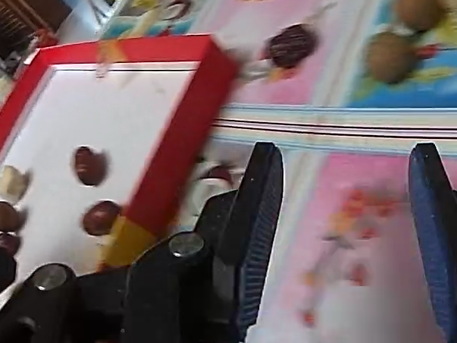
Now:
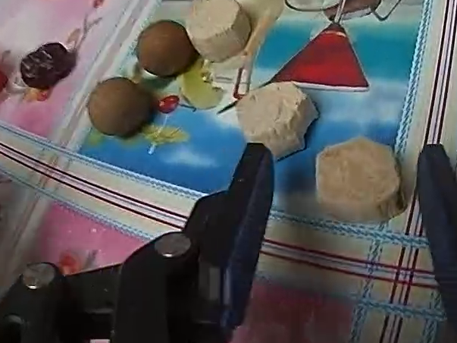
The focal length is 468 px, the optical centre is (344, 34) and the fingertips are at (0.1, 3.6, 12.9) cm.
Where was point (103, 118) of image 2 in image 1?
[378, 70]
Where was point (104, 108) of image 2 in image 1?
[377, 62]
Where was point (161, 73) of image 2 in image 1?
[417, 28]
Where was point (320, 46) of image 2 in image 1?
out of view
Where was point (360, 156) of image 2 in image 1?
out of view
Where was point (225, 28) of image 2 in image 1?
out of view
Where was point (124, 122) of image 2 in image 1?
[392, 72]
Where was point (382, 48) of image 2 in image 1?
out of view
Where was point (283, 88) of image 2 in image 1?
out of view
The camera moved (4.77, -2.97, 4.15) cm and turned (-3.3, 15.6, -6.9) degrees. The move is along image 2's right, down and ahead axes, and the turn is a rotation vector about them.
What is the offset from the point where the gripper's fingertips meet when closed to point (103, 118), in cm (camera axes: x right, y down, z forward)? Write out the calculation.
In image 1: (378, 70)
Lens distortion: too large to triangulate
Estimated depth ≈ 15.1 cm
Right of the camera ≈ -8.7 cm
Down from the camera ≈ 3.1 cm
Offset = (right, down, depth) − fingertips = (-8.7, 3.1, 15.1) − (0.1, 3.6, 12.9) = (-8.8, -0.5, 2.2) cm
Between the fingers? no
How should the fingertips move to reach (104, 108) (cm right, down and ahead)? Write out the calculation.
In image 1: (377, 62)
Lens distortion: too large to triangulate
Estimated depth ≈ 15.1 cm
Right of the camera ≈ -8.7 cm
Down from the camera ≈ 2.7 cm
Offset = (right, down, depth) − fingertips = (-8.7, 2.7, 15.1) − (0.1, 3.6, 12.9) = (-8.8, -0.9, 2.2) cm
Between the fingers? no
